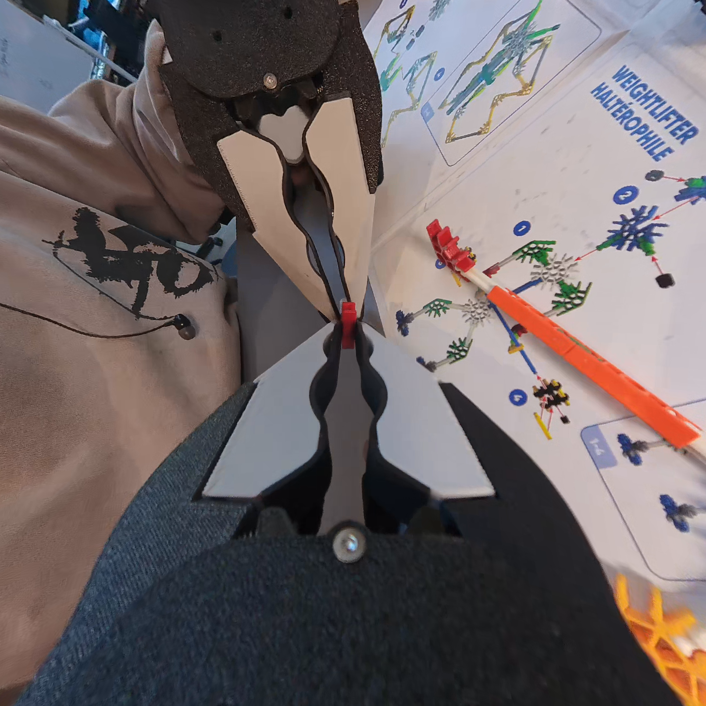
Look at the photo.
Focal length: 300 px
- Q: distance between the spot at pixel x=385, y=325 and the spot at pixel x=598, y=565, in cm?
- 13.7 centimetres
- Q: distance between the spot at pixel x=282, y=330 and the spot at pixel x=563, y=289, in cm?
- 19.8 centimetres
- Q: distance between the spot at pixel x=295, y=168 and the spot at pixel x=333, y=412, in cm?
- 15.8 centimetres
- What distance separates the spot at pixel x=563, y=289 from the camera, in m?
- 0.116 metres
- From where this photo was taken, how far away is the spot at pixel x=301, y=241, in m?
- 0.150 metres
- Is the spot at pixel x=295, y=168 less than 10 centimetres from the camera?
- no
